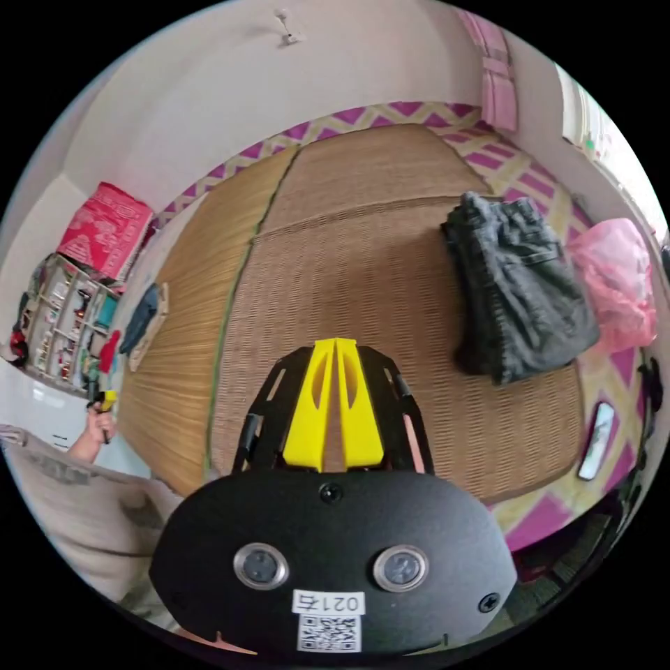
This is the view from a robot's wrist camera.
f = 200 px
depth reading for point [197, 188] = 118.6 cm
